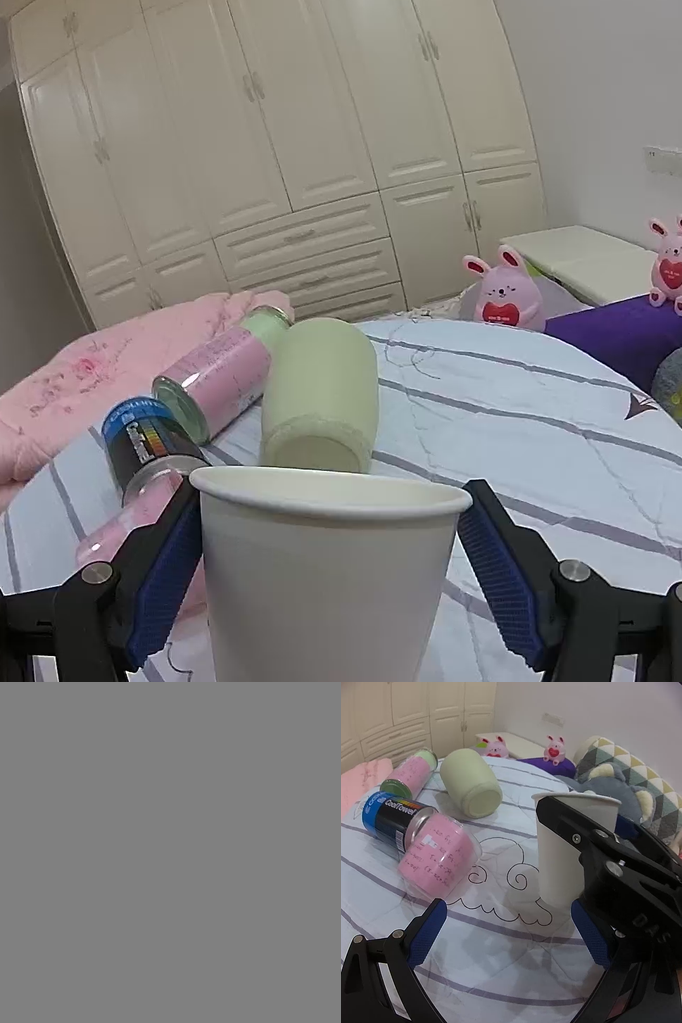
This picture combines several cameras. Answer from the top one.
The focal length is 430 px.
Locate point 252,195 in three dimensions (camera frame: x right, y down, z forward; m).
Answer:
(-0.400, -0.663, 1.870)

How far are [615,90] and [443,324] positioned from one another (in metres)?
1.296

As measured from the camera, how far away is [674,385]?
526mm

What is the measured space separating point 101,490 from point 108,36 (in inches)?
87.07

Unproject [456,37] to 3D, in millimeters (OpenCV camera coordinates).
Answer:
(531, -1401, 1583)

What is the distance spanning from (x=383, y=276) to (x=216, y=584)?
198.7 centimetres

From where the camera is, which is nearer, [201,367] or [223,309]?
[201,367]

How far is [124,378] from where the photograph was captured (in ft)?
3.311

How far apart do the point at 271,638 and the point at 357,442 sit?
0.154m

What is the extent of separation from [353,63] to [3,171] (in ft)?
9.171

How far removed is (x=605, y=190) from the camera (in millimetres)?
1340

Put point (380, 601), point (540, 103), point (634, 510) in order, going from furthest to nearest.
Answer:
point (540, 103) → point (634, 510) → point (380, 601)

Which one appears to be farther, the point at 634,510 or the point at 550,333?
the point at 550,333

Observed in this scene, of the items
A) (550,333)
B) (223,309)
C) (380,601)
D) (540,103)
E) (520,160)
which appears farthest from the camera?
(520,160)

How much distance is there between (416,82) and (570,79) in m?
0.692

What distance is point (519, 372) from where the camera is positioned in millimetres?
307

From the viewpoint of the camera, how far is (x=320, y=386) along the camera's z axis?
0.809ft

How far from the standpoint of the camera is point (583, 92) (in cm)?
121.3

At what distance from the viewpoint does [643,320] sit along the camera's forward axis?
0.588 m

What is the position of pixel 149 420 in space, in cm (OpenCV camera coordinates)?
(-12.9, 5.1, 26.9)

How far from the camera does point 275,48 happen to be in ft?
5.252

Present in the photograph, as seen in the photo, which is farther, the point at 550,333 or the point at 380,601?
the point at 550,333

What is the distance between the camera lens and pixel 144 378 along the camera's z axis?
99.3cm
